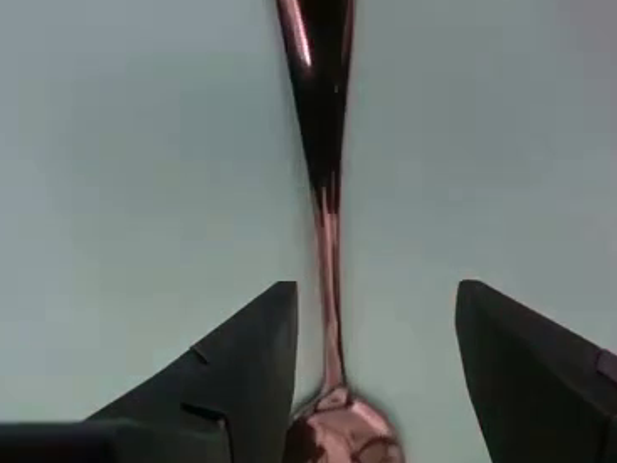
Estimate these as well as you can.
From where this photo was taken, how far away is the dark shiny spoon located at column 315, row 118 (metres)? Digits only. 0.122
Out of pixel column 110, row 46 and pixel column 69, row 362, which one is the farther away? pixel column 69, row 362
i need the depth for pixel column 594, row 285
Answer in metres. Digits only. 0.139
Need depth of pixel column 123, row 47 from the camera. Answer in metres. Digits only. 0.119
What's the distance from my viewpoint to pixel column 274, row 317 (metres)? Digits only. 0.087
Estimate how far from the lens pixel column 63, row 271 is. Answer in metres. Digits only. 0.142
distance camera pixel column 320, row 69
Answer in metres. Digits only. 0.117
